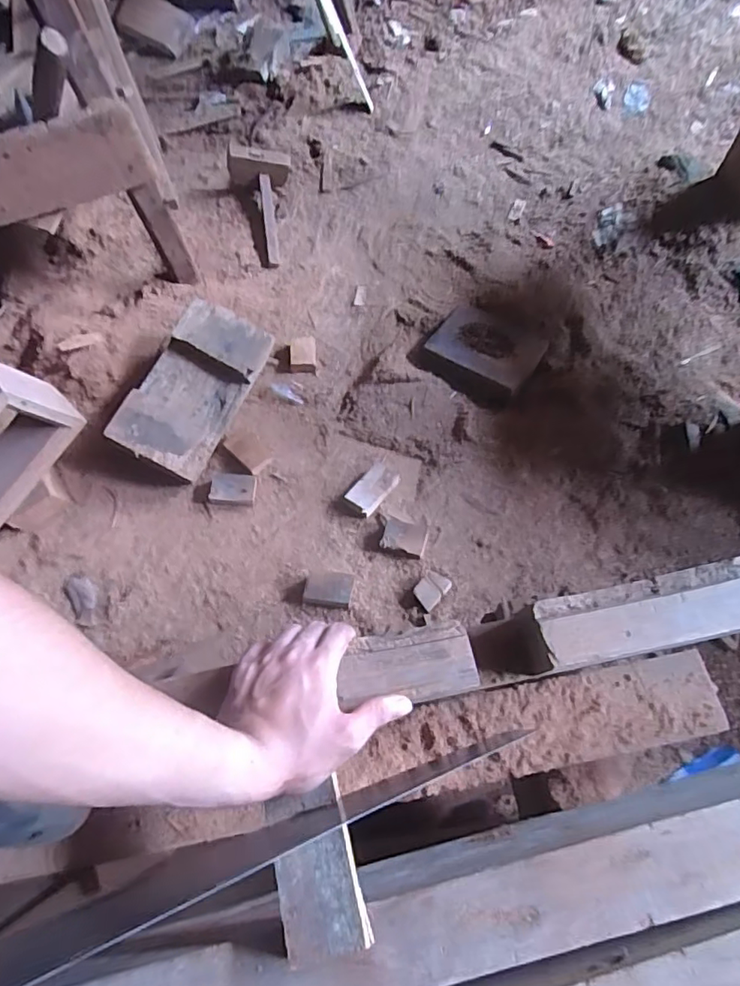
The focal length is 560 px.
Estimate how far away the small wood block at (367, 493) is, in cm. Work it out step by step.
Endpoints: (389, 468), (352, 511)
Actual size ~ 9.3 cm
Apparent size = sqrt((389 - 352)**2 + (511 - 468)**2) = 57 px
Distance = focal length * actual size / apparent size = 560 * 9.3 / 57 = 91.4 cm
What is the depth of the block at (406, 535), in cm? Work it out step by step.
Endpoints: (382, 532), (427, 544)
Actual size ~ 7.2 cm
Apparent size = sqrt((427 - 382)**2 + (544 - 532)**2) = 47 px
Distance = focal length * actual size / apparent size = 560 * 7.2 / 47 = 85.8 cm
